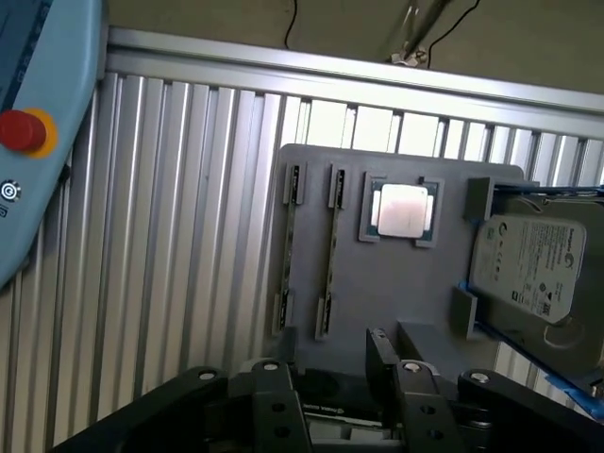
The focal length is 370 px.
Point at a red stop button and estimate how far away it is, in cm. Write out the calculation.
Position in the image: (22, 129)
Endpoints: (23, 111), (23, 151)
Size in pixels = 151 − 111 = 40 px
Real size ≈ 2.8 cm
Depth = focal length × real size / size in pixels = 370 × 2.8 / 40 = 25.9 cm
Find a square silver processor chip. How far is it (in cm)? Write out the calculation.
Position in the image: (403, 203)
Endpoints: (400, 237), (404, 185)
Size in pixels = √((404 − 400)² + (237 − 185)²) = 52 px
Real size ≈ 4.2 cm
Depth = focal length × real size / size in pixels = 370 × 4.2 / 52 = 29.9 cm
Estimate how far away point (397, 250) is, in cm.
31.8
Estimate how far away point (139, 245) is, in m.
0.332
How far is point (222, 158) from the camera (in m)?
0.323
